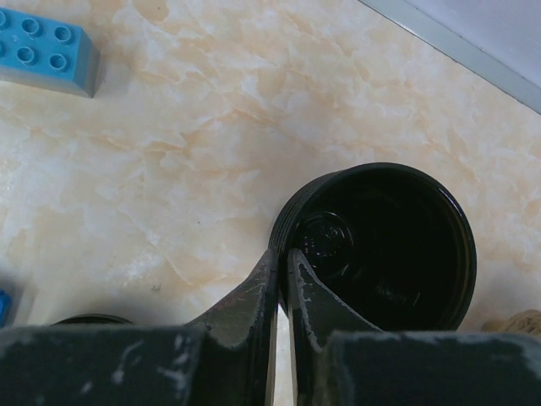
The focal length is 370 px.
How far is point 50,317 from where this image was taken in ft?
0.822

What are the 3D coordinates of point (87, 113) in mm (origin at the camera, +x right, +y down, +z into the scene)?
(-123, -60, 253)

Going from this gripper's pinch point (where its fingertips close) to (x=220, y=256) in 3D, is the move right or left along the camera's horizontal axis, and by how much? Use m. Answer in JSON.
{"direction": "left", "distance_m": 0.042}

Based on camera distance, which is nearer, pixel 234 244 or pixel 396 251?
pixel 396 251

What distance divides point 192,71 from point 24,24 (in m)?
0.097

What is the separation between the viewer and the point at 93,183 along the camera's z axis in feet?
0.834

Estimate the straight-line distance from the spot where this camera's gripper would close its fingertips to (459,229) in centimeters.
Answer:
7.9

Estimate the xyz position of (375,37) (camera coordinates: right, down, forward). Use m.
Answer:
(0.085, -0.133, 0.289)

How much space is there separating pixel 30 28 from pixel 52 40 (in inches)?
0.51

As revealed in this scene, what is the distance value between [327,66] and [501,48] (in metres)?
0.161

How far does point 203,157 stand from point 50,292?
5.33 inches

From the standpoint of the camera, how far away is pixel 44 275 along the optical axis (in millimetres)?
250

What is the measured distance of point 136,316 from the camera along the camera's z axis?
0.260 m

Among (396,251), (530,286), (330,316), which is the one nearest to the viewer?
(330,316)

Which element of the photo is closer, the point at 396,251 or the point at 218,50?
the point at 396,251

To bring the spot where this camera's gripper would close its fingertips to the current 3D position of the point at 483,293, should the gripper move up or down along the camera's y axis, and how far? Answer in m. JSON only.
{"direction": "down", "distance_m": 0.058}

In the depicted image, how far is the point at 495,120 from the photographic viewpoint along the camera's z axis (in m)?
0.310

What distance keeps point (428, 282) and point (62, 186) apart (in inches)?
9.20

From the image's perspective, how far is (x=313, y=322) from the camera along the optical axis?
76 mm

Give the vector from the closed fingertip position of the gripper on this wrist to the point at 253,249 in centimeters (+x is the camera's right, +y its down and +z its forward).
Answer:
(-1.8, 1.3, 12.4)

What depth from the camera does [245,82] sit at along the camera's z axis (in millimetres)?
271

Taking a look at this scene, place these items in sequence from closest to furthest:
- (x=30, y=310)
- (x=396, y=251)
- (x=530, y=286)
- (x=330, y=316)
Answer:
1. (x=330, y=316)
2. (x=396, y=251)
3. (x=30, y=310)
4. (x=530, y=286)

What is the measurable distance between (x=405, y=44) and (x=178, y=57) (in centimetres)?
18.0

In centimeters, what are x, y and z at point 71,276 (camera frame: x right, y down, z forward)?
(-13.3, 4.9, 25.2)

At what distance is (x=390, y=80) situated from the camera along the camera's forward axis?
0.291m

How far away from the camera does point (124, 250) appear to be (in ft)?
0.846

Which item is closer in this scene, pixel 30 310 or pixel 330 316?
pixel 330 316
